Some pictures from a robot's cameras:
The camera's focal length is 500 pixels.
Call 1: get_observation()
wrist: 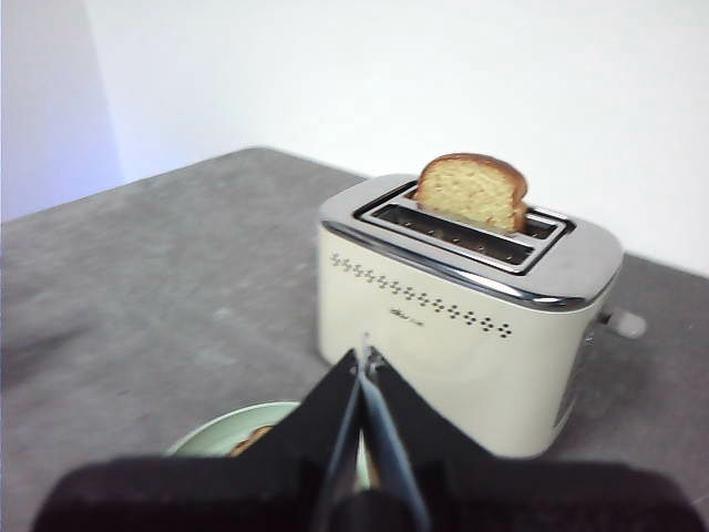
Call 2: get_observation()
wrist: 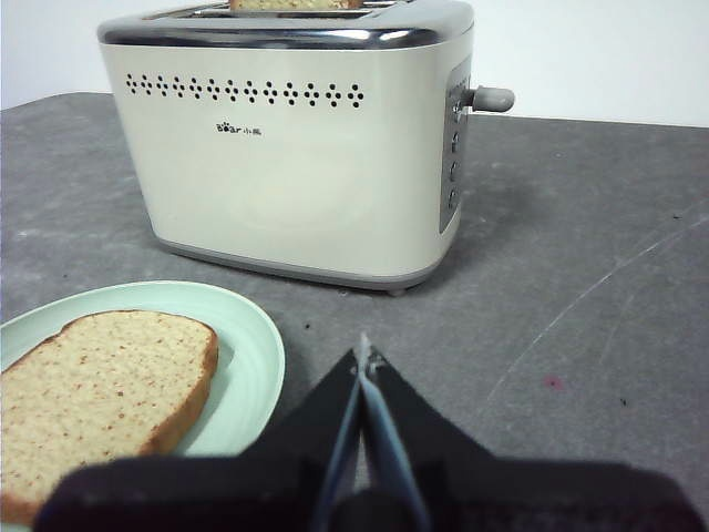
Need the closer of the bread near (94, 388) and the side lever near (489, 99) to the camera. Closer: the bread
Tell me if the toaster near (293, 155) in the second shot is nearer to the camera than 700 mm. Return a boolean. True
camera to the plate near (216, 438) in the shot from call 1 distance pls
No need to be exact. Looks like 424 mm.
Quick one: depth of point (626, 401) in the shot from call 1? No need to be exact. About 501 mm from the camera.
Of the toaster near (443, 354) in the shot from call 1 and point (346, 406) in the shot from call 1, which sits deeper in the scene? The more distant is the toaster near (443, 354) in the shot from call 1.
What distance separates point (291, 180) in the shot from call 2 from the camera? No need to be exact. It's roughly 325 mm from the lens.
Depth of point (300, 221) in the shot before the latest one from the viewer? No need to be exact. It's 828 mm away.
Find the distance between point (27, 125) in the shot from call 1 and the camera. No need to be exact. It's about 1256 mm away.
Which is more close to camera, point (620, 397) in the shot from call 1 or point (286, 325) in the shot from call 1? Going with point (620, 397) in the shot from call 1.
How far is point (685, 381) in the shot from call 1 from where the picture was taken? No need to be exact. It's about 527 mm away.
